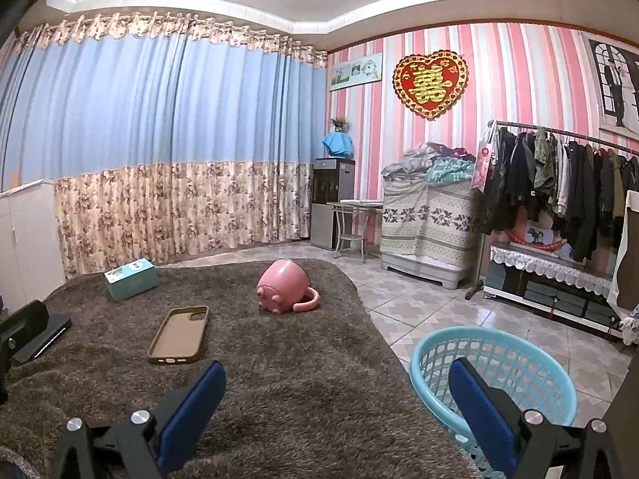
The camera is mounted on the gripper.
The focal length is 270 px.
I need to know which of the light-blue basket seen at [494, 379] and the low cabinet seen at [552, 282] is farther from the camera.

The low cabinet

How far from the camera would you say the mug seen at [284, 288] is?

About 42.2 cm

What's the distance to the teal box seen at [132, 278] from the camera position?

About 43.6 cm

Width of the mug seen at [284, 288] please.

About 8.9 cm

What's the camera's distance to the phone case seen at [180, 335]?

About 34.6 cm

